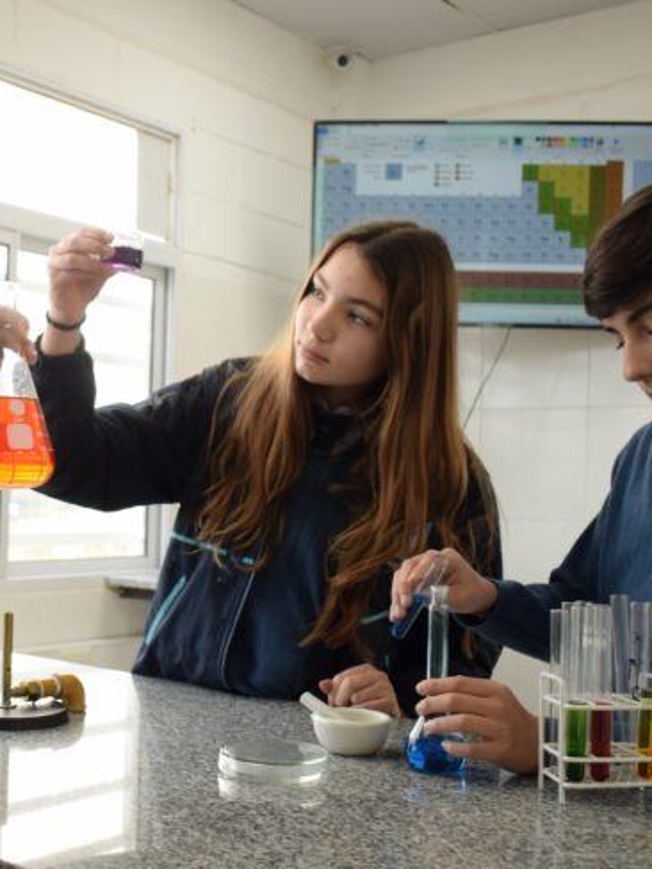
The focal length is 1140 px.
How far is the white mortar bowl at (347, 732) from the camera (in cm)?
115.9
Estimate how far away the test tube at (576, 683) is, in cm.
101.9
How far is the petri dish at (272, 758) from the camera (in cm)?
105.3
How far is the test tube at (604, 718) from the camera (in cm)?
102.1
